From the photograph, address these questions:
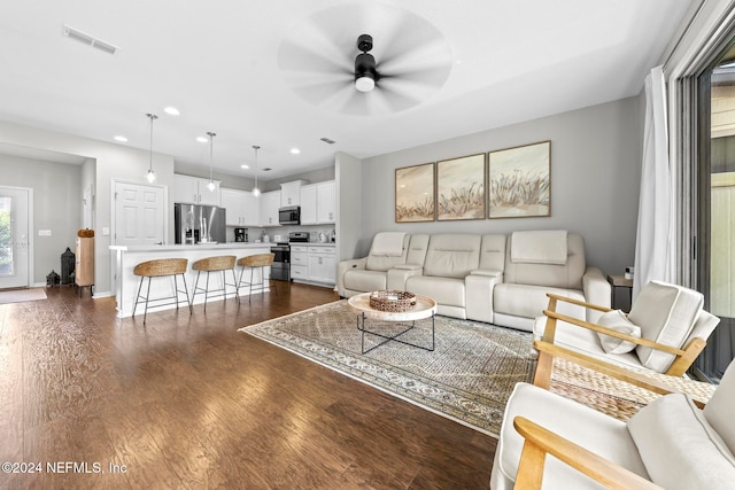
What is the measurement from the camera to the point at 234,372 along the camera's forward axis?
2.12 m

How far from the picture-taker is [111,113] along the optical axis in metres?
3.50

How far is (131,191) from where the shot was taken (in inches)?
194

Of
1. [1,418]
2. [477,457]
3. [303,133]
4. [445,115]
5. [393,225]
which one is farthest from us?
[393,225]

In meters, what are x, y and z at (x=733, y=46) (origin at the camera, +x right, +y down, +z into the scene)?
(2.29, -1.25, 1.73)

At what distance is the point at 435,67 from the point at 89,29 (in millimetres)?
2656

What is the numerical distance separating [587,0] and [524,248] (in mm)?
2430

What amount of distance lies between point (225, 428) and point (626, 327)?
238 centimetres

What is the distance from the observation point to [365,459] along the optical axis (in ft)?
4.30

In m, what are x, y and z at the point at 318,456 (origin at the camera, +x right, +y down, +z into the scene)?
(-0.24, 1.02, 1.33)

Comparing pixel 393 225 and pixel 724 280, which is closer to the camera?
pixel 724 280

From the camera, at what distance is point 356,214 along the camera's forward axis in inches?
217

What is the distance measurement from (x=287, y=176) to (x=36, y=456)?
643 centimetres

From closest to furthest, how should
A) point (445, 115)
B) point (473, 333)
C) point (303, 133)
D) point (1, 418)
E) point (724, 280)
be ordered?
point (1, 418) < point (724, 280) < point (473, 333) < point (445, 115) < point (303, 133)

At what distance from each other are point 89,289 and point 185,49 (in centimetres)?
533

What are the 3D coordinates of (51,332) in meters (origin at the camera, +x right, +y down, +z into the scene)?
(-3.35, 0.92, 2.92)

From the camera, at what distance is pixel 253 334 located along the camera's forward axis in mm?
2904

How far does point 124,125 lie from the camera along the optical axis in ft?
12.8

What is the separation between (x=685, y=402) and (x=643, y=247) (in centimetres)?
215

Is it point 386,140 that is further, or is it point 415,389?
point 386,140

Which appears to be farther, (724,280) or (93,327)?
(93,327)

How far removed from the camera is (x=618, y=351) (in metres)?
1.61

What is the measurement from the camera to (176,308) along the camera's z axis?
155 inches
